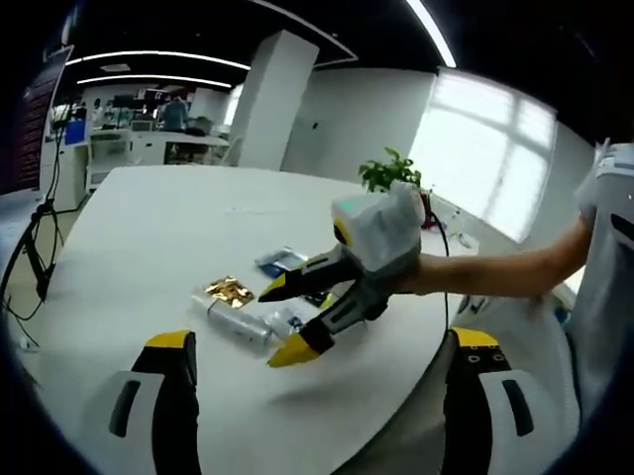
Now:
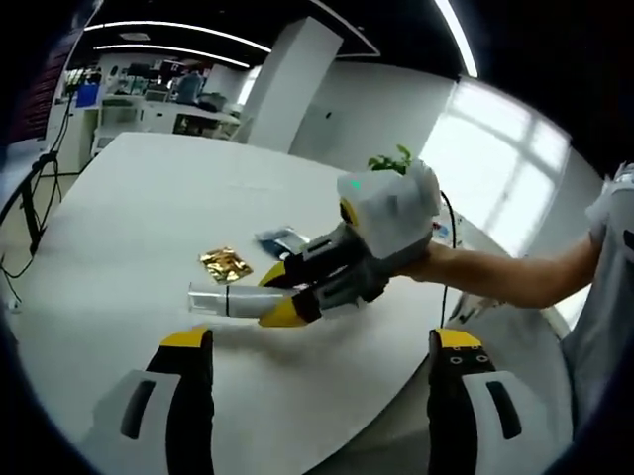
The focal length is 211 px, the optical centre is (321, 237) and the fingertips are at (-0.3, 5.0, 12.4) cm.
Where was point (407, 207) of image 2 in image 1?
[393, 222]
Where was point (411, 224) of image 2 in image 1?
[399, 236]
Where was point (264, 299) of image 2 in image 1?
[269, 326]
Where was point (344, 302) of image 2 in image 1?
[352, 322]
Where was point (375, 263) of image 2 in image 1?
[372, 278]
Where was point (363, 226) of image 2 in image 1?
[355, 243]
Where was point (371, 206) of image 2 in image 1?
[361, 224]
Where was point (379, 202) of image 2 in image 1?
[368, 219]
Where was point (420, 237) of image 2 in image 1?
[409, 247]
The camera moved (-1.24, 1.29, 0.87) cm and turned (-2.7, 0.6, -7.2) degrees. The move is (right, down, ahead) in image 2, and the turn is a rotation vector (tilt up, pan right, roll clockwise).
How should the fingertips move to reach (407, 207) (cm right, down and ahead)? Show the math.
In image 1: (393, 222)
Lens distortion: too large to triangulate
Estimated depth ≈ 13.6 cm
Right of the camera ≈ 5.9 cm
Down from the camera ≈ -2.1 cm
Offset = (right, down, depth) − fingertips = (5.9, -2.1, 13.6) − (-0.3, 5.0, 12.4) = (6.2, -7.1, 1.2) cm
Between the fingers? no
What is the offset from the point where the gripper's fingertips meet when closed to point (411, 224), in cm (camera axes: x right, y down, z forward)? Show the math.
In image 1: (399, 236)
Lens distortion: too large to triangulate
Estimated depth ≈ 14.4 cm
Right of the camera ≈ 6.6 cm
Down from the camera ≈ -1.0 cm
Offset = (right, down, depth) − fingertips = (6.6, -1.0, 14.4) − (-0.3, 5.0, 12.4) = (6.9, -6.0, 2.0) cm
Between the fingers? no
